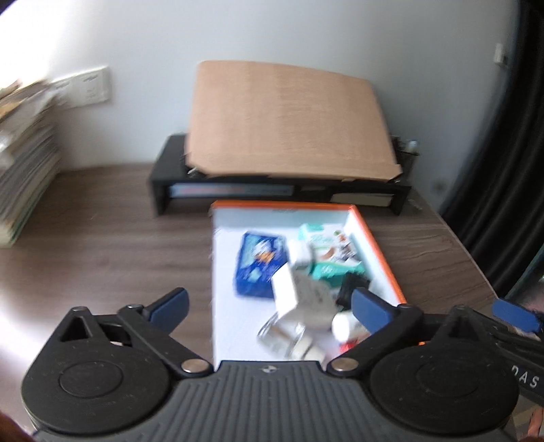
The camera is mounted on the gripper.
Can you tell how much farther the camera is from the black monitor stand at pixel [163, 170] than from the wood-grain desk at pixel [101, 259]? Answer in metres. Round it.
~0.05 m

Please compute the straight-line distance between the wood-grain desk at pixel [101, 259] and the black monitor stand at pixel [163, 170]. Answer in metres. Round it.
~0.17 m

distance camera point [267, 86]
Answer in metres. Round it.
~0.42 m

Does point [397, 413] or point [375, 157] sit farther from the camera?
Point [375, 157]

